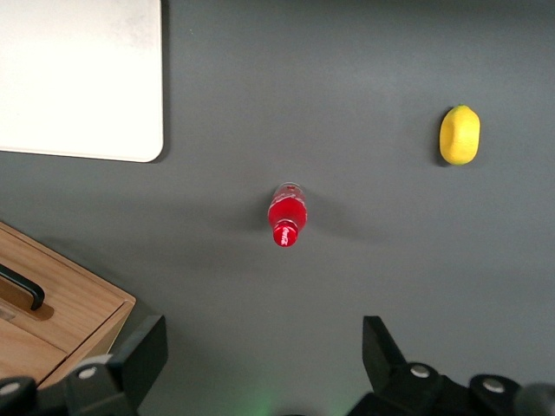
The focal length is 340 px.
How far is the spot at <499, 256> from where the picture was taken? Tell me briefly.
The spot at <499, 256> appears at a camera distance of 56.5cm.
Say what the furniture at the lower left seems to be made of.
Light brown wood
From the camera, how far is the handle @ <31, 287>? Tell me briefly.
The handle @ <31, 287> has a depth from the camera of 47.1cm.
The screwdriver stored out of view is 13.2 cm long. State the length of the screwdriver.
13.2 cm
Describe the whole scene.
A plain grey surface is seen from above, with a small red bottle near the middle and a yellow lemon-like object at the upper right. A pale flat panel with a rounded corner fills the upper left, and a wooden piece of furniture with a black handle sits at the lower left. Dark gripper fingers reach in along the bottom edge.
